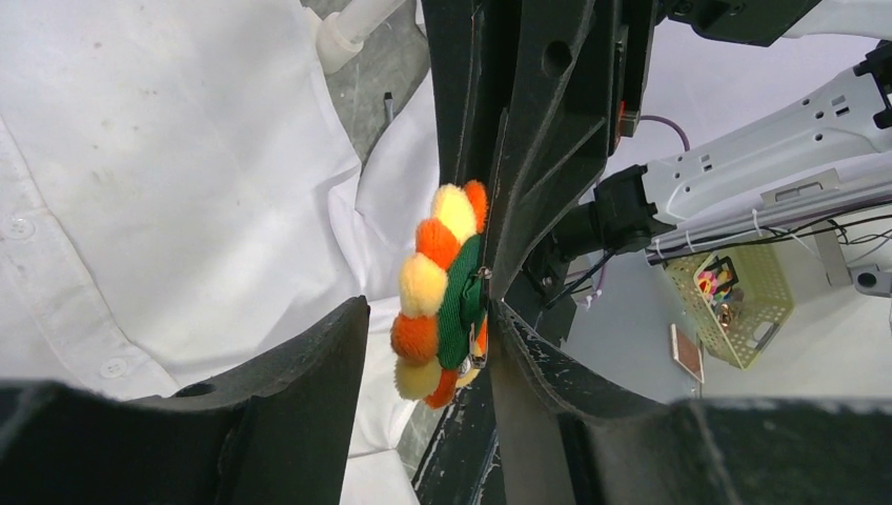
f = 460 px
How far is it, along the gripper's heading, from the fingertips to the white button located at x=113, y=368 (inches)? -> 0.6 in
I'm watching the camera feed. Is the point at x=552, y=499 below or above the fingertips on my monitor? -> below
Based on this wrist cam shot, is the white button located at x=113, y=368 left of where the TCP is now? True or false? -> true
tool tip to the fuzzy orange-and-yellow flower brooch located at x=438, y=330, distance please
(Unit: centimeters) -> 2.7 cm
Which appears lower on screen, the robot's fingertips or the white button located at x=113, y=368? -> the white button located at x=113, y=368
